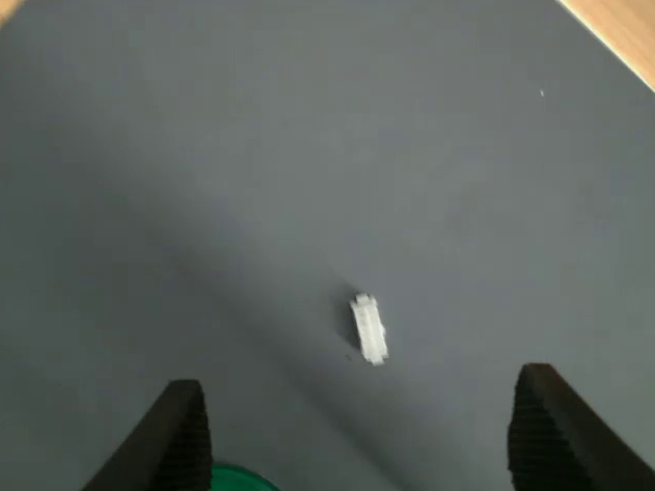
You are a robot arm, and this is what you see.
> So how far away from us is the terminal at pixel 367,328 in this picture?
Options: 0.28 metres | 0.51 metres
0.28 metres
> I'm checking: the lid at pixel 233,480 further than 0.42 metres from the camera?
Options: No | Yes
No
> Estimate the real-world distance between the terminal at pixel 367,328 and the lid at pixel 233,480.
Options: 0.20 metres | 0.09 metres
0.09 metres
